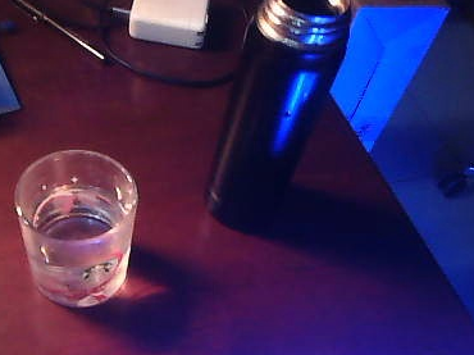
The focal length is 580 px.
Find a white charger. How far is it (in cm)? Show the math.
Position in the image: (167, 9)
Edges: (133, 6), (207, 18)
Size in the image = sqrt((207 - 133)^2 + (18 - 6)^2) = 75 px
True size: about 7.7 cm
Distance from the camera = focal length * true size / size in the image = 580 * 7.7 / 75 = 59.5 cm
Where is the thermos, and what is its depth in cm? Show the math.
Position in the image: (274, 103)
Edges: (235, 83), (316, 117)
Size in the image = sqrt((316 - 235)^2 + (117 - 83)^2) = 88 px
True size: about 6.0 cm
Distance from the camera = focal length * true size / size in the image = 580 * 6.0 / 88 = 39.5 cm
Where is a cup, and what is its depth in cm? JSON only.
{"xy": [76, 230], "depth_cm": 43.1}
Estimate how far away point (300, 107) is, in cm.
37.9
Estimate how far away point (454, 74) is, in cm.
192.4
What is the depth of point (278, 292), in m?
0.457
